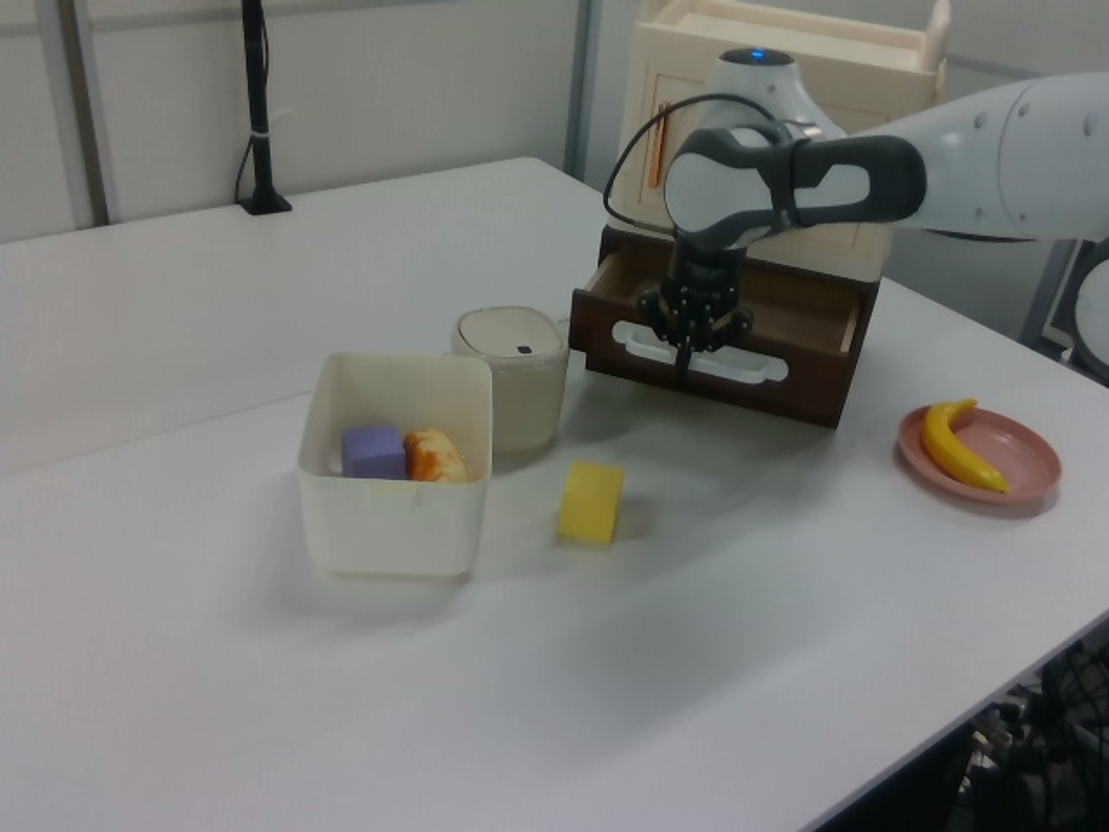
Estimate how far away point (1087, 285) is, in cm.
61.6
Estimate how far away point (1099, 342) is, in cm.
61.1
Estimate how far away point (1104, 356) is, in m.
0.612
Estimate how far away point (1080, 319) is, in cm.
62.6
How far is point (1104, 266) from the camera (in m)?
0.604
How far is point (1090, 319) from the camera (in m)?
0.613
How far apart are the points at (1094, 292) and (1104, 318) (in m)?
0.018
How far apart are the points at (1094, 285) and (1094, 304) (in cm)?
1.1
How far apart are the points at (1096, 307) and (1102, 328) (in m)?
0.013
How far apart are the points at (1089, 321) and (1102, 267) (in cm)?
3.2
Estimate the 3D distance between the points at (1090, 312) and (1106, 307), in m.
0.013
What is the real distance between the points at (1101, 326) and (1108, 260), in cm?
3.8
